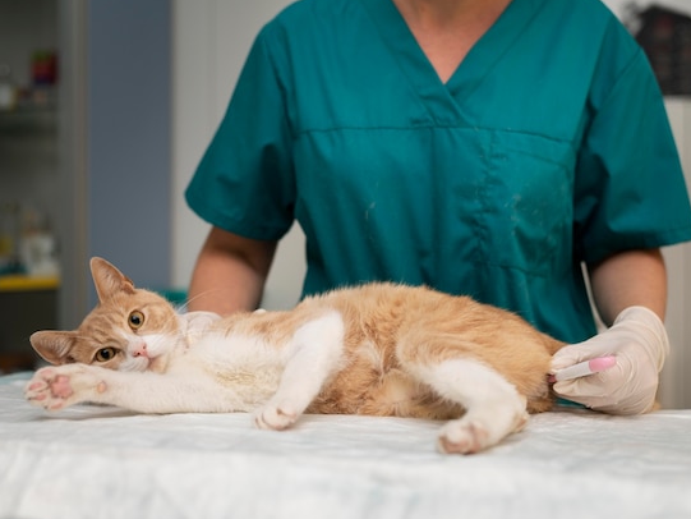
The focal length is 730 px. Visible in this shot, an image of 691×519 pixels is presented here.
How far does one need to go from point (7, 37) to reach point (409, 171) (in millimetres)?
2397

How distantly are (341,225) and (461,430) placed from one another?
668 millimetres

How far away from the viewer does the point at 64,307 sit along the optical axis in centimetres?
272

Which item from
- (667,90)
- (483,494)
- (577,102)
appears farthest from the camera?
(667,90)

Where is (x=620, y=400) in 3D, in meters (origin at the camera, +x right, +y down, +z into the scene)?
(0.36, 0.18, 0.94)

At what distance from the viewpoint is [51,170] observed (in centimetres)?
300

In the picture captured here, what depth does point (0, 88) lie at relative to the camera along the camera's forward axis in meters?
2.95

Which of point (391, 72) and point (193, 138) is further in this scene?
point (193, 138)

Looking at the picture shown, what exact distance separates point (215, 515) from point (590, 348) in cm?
60

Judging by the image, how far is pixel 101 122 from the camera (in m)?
2.74

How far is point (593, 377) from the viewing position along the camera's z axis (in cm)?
92

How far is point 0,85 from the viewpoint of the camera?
296 cm

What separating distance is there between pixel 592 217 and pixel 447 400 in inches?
24.2

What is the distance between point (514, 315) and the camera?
1.05 meters

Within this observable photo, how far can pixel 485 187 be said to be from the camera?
47.7 inches

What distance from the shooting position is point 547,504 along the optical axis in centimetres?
56

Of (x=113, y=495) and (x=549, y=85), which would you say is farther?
(x=549, y=85)

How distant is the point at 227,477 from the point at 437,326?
41 cm

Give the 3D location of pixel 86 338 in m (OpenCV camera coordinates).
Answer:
(-0.37, 0.11, 1.04)

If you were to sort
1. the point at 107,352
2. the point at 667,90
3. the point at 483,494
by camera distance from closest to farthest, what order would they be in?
the point at 483,494 < the point at 107,352 < the point at 667,90

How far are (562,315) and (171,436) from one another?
2.69 feet

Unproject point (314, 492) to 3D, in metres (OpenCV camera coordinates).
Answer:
(-0.02, 0.19, 0.58)
